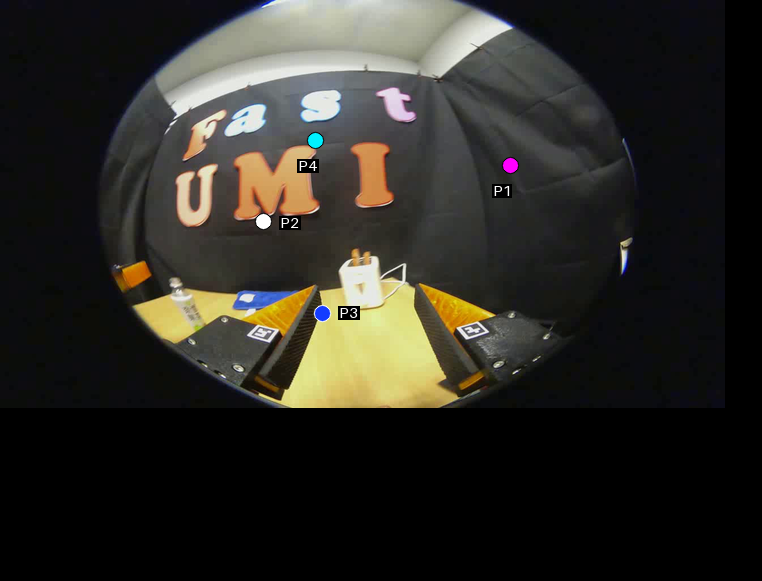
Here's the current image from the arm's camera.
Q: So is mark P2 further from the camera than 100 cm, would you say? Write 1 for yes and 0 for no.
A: 0
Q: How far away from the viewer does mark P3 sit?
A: 49.4 cm
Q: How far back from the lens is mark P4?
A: 75.8 cm
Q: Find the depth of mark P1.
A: 59.3 cm
